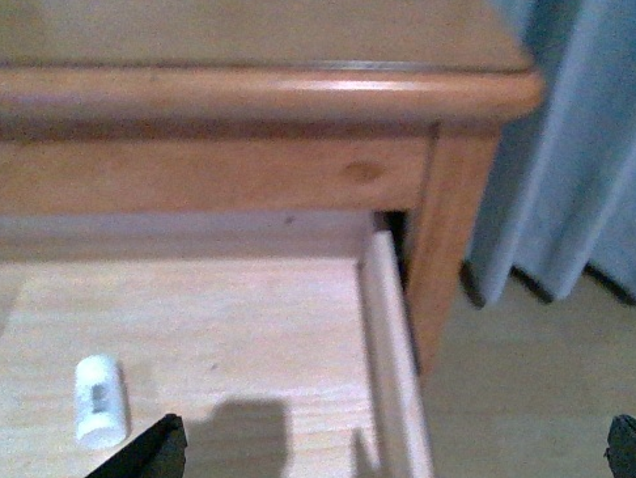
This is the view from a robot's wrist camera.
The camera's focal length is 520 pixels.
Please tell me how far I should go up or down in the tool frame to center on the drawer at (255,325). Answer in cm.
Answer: 12.7 cm down
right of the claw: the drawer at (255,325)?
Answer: nope
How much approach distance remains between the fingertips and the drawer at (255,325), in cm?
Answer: 25.3 cm
